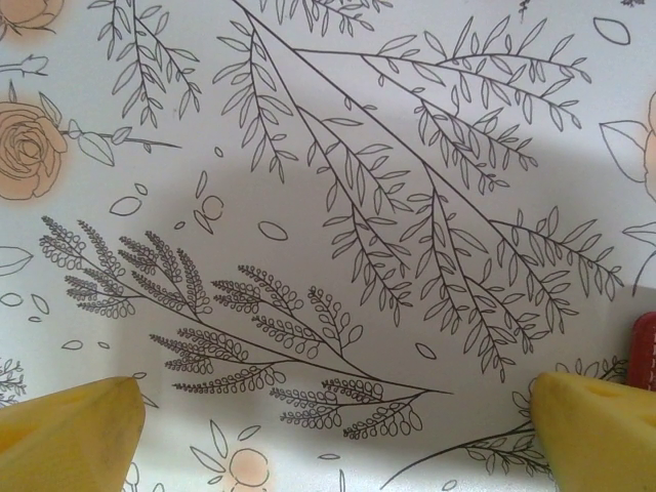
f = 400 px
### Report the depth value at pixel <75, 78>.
Looks like 10.4 cm.

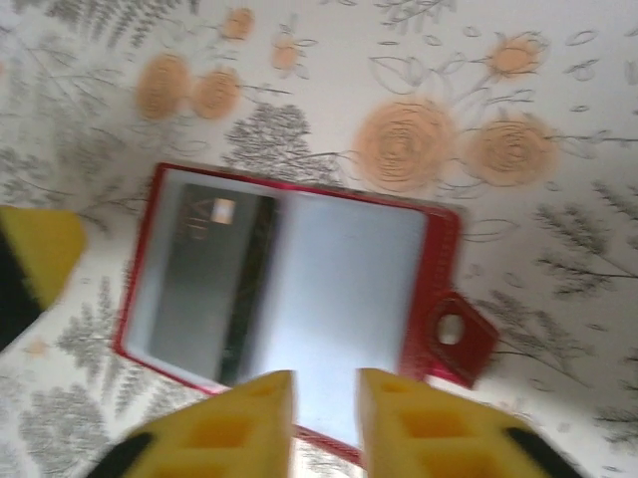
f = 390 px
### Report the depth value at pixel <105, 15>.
Looks like 25.0 cm.

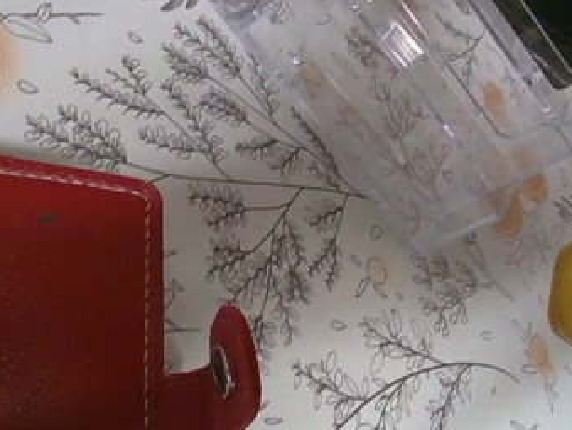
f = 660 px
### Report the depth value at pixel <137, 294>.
Looks like 12.6 cm.

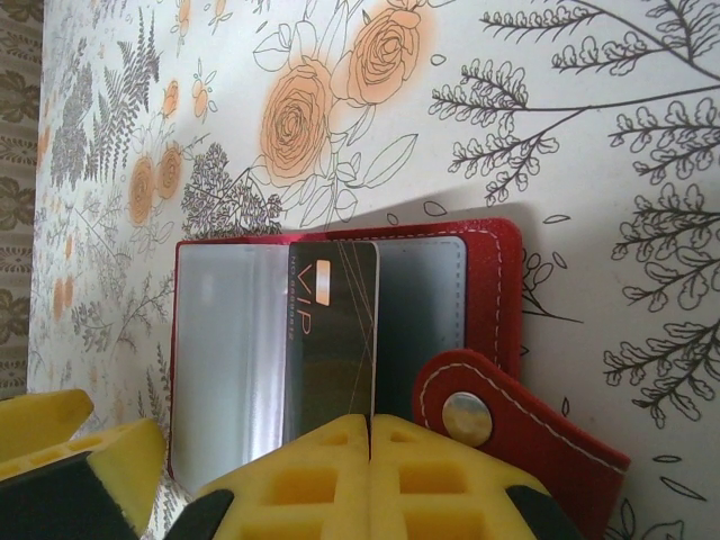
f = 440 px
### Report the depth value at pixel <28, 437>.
Looks like 22.2 cm.

